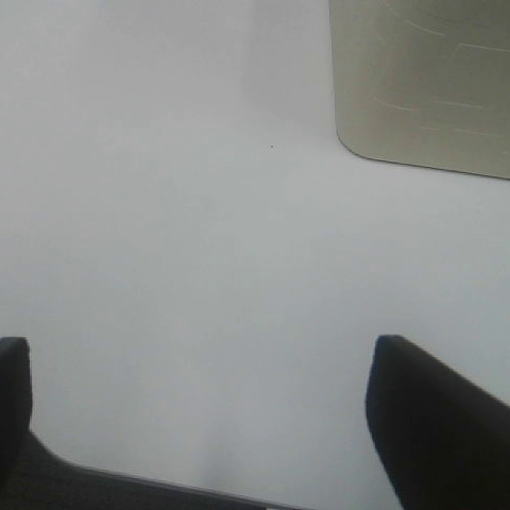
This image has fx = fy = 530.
(1) How far must the fingertips go to be at the beige box @ (434,84) in millimeters? Tell me briefly.
Solution: Distance is 309 millimeters.
